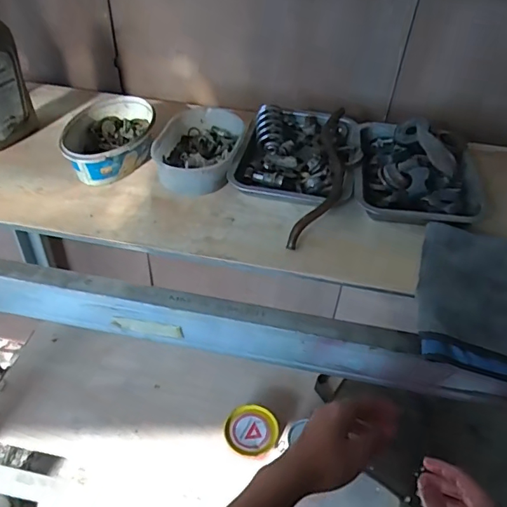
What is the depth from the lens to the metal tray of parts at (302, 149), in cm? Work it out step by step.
Edges: (230, 169), (353, 190)
True span parallel to the image plane: about 20.3 cm
Span in pixels = sqrt((353 - 230)^2 + (190 - 169)^2) = 125 px
Focal length: about 490 px
Distance = focal length * true span / span in pixels = 490 * 20.3 / 125 = 79.6 cm
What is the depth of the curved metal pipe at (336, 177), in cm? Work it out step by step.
Edges: (336, 110), (294, 249)
True span parallel to the image plane: about 22.4 cm
Span in pixels = sqrt((336 - 294)^2 + (249 - 110)^2) = 145 px
Distance = focal length * true span / span in pixels = 490 * 22.4 / 145 = 75.7 cm
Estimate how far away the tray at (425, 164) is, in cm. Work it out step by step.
Edges: (354, 188), (482, 188)
True span parallel to the image plane: about 19.7 cm
Span in pixels = 482 - 354 = 128 px
Distance = focal length * true span / span in pixels = 490 * 19.7 / 128 = 75.4 cm
